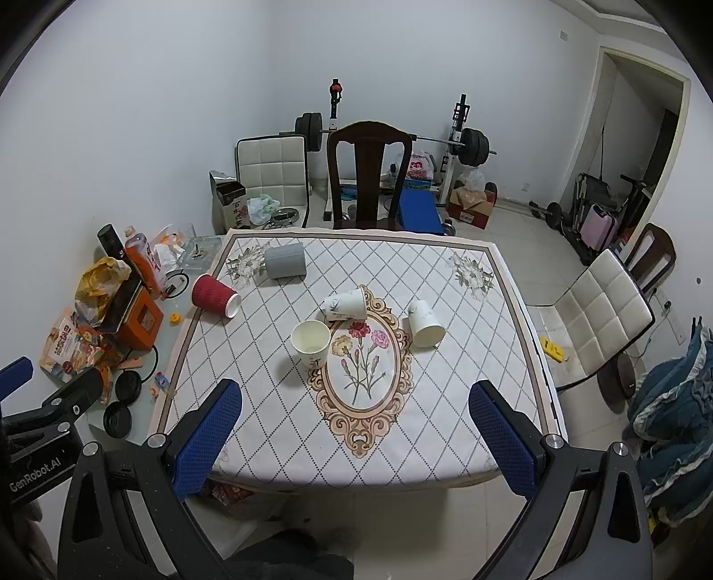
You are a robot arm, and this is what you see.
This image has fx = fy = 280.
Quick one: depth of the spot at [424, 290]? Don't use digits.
Seventy-one centimetres.
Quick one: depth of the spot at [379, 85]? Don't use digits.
One hundred seventy-four centimetres.
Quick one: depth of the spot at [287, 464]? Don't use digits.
Forty-two centimetres.
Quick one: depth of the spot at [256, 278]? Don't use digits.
Seventy-one centimetres.
